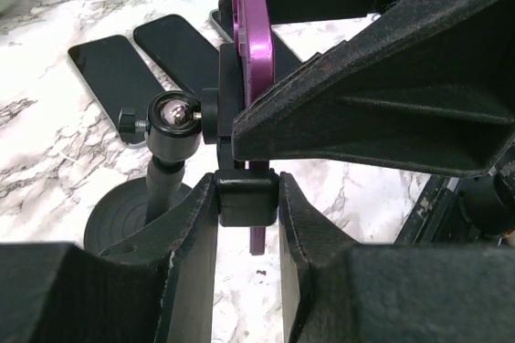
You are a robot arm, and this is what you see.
claw tip to the purple-rimmed phone at column 254, row 40 distance - 6.6 centimetres
